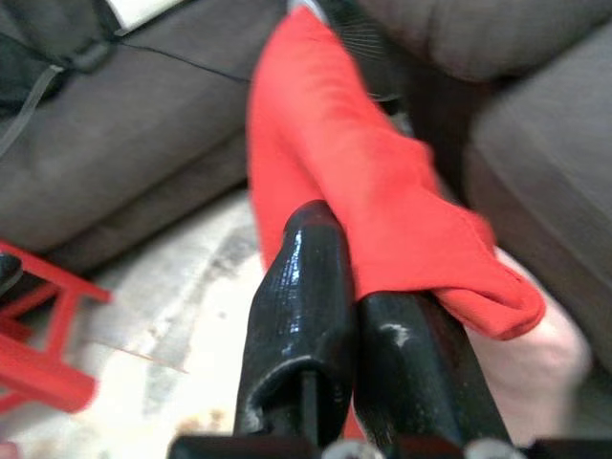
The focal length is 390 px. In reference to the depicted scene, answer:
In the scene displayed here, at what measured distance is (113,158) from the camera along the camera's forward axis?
877 millimetres

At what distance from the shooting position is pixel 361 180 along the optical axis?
0.078 meters

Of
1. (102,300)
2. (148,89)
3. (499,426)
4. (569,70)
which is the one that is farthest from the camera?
(102,300)

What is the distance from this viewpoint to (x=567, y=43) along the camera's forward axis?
0.262 metres

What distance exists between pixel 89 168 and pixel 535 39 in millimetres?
893

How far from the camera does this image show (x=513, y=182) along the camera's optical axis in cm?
28.4

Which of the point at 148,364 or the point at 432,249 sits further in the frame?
the point at 148,364

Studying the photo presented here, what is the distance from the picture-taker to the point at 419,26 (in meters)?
0.277

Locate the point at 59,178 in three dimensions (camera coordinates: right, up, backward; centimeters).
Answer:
(-55.3, 10.8, -87.9)

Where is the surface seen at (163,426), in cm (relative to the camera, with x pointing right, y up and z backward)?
(-27.6, -39.9, -76.4)

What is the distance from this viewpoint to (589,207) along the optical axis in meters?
0.233

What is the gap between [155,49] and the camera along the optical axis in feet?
2.794

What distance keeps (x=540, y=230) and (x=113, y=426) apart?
2.957 feet

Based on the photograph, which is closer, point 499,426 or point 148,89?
point 499,426

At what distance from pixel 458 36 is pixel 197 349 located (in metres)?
0.787

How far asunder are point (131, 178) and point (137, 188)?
37mm

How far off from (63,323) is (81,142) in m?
0.438

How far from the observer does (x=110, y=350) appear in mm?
970

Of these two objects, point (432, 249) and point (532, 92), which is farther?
point (532, 92)

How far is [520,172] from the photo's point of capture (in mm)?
277

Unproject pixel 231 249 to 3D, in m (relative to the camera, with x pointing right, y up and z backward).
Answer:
(-0.185, -0.061, -1.009)

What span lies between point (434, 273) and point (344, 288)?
0.015m

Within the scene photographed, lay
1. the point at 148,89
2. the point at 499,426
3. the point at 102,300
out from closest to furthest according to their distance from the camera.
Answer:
1. the point at 499,426
2. the point at 148,89
3. the point at 102,300
